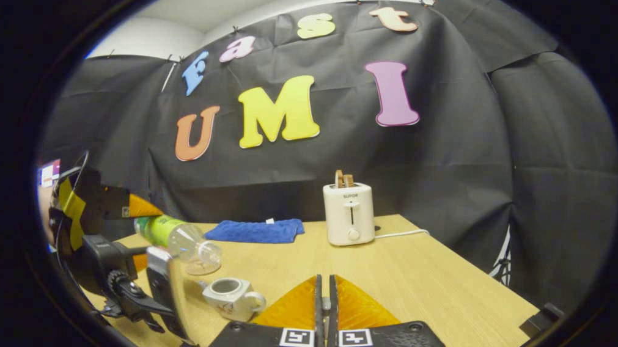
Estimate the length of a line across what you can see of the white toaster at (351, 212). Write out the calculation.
Actual span ≈ 12.0 cm
Edges: (326, 215), (373, 211)
Span in the image = sqrt((373 - 326)^2 + (215 - 211)^2) = 47 px
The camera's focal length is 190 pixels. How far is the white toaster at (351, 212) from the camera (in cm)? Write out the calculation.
Depth = focal length * actual span / span in the image = 190 * 12.0 / 47 = 48.5 cm
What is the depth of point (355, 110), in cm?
65.1
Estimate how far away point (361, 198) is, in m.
0.47
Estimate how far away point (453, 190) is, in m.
0.61
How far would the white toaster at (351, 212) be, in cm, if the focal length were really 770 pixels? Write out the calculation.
Depth = focal length * actual span / span in the image = 770 * 12.0 / 47 = 196.6 cm
